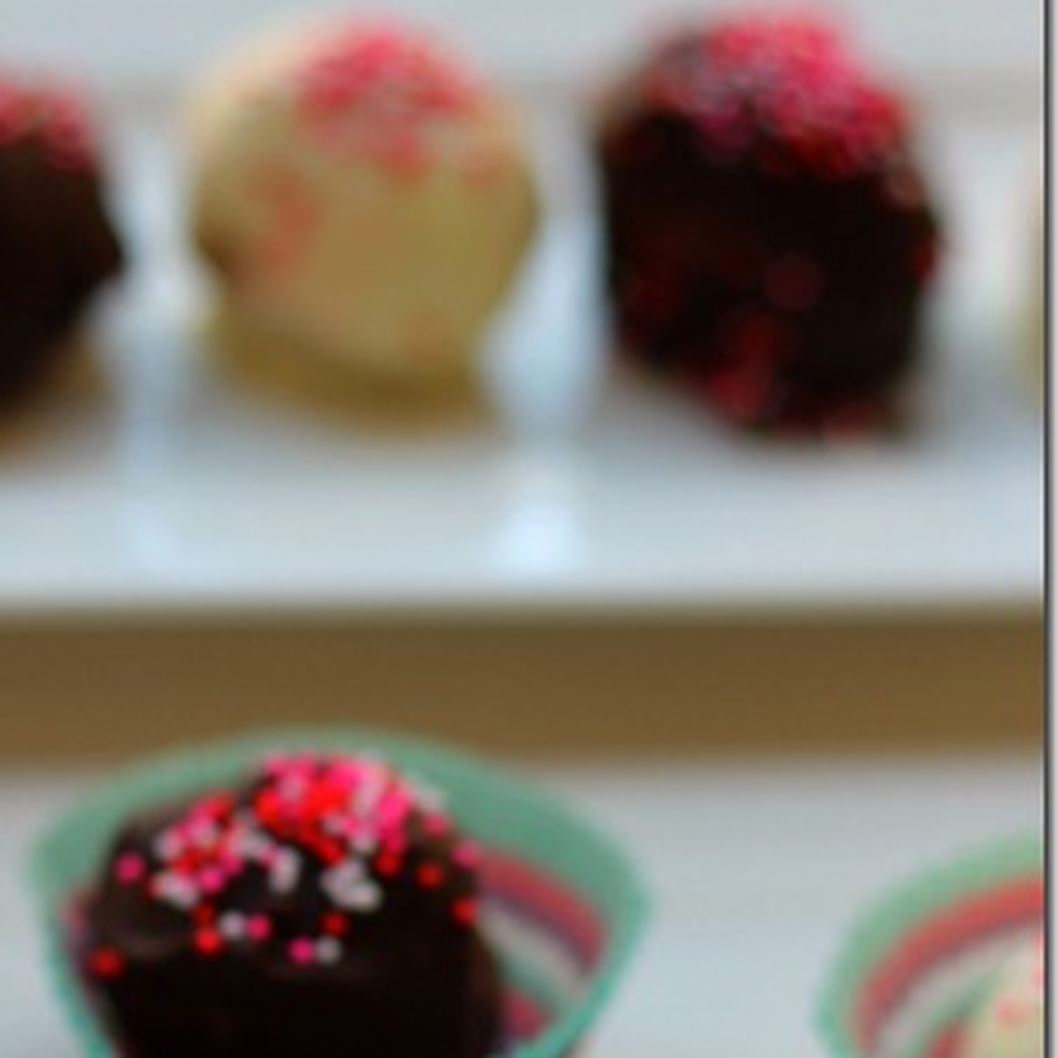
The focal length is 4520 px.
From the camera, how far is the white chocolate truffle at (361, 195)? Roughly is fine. 437 mm
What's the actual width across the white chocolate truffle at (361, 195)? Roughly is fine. 33 mm
